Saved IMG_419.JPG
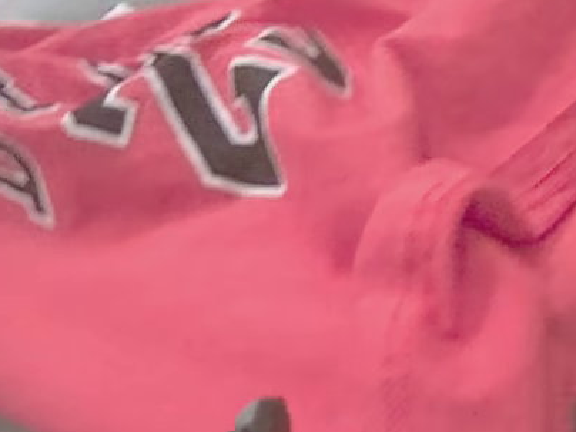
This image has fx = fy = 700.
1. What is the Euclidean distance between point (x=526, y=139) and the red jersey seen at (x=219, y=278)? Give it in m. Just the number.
0.107
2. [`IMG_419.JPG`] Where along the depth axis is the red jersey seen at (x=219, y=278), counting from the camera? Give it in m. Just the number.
0.196
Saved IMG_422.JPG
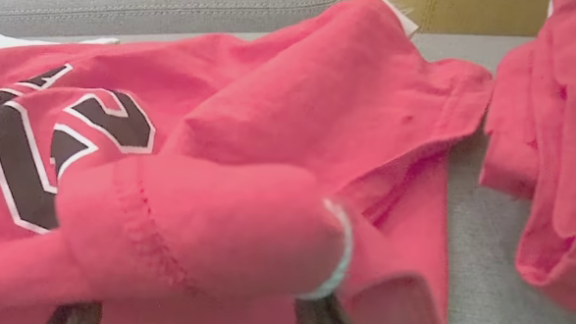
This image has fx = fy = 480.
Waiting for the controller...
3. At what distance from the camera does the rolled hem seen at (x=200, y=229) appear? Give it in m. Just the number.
0.086
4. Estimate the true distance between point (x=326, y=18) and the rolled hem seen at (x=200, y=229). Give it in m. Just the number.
0.212
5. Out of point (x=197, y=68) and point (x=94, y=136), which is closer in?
point (x=94, y=136)
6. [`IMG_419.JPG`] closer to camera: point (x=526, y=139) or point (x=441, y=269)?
point (x=441, y=269)
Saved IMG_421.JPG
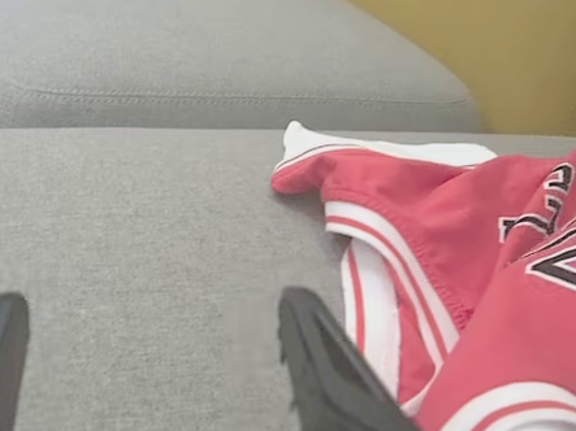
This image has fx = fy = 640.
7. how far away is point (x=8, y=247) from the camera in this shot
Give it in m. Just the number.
0.277
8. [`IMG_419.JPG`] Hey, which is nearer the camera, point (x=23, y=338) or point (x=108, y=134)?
point (x=23, y=338)
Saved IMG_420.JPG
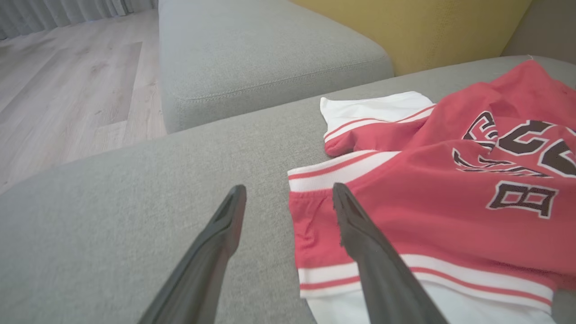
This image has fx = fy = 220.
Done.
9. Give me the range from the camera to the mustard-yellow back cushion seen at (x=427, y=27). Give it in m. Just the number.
0.485
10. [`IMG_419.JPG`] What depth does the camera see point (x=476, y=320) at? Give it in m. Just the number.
0.141
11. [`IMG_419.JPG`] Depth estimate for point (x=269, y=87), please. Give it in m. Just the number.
0.219
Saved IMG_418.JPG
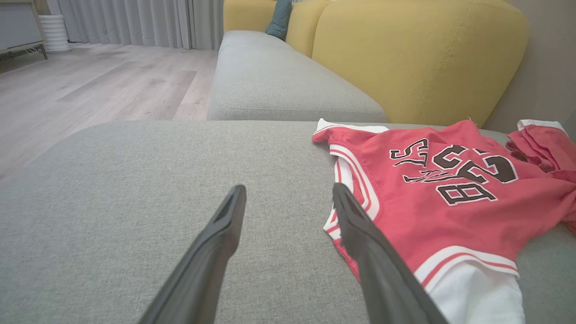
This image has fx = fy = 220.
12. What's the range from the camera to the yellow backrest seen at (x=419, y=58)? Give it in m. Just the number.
0.630
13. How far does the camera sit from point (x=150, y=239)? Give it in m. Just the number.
0.191
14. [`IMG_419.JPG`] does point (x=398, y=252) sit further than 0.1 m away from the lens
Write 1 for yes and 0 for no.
1
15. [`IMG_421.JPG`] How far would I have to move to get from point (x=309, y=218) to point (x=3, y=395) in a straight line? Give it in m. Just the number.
0.273
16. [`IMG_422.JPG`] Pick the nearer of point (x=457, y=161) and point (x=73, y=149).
point (x=73, y=149)
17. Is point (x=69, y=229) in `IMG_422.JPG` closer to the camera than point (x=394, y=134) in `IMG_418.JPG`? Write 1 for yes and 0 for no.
1
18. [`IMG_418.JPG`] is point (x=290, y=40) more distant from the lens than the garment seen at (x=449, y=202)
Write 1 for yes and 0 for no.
1
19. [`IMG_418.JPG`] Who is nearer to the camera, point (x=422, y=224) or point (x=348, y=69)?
point (x=422, y=224)
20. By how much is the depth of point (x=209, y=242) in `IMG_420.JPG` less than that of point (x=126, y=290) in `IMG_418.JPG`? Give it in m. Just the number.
0.084
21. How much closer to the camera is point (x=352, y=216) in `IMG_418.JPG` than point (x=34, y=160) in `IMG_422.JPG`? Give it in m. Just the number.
0.082
